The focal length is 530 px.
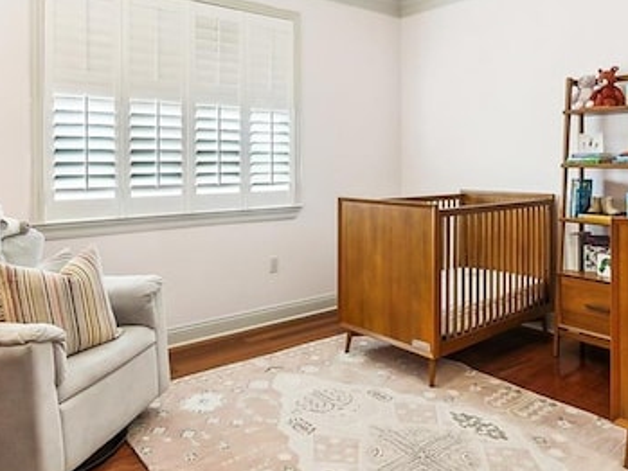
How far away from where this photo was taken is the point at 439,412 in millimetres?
2560

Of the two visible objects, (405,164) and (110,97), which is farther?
(405,164)

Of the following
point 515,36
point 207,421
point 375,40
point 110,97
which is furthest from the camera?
point 375,40

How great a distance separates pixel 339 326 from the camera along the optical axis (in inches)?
137

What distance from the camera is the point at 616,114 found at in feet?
10.2

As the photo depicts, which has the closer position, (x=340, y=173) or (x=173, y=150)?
(x=173, y=150)

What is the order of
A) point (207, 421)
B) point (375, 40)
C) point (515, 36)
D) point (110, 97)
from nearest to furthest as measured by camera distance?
point (207, 421) < point (110, 97) < point (515, 36) < point (375, 40)

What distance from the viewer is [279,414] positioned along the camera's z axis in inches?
101

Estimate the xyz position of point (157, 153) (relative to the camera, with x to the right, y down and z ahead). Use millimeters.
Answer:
(-947, -508, 3225)

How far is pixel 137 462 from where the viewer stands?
222 cm

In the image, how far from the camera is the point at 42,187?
9.47 ft

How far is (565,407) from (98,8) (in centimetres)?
324

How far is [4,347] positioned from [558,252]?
3.04 m

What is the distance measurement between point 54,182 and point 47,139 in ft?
0.77

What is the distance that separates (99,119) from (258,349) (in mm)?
1664

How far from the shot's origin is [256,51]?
358cm

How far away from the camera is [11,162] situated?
2.80 metres

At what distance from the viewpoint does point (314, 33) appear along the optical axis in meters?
3.87

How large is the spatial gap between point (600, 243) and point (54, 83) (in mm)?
3258

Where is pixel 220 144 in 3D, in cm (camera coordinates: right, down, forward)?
(-61, -61, 349)

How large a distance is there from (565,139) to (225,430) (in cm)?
253

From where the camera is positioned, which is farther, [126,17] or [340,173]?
[340,173]

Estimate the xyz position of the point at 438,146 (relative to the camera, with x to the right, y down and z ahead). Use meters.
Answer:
(1.01, -0.73, 4.21)
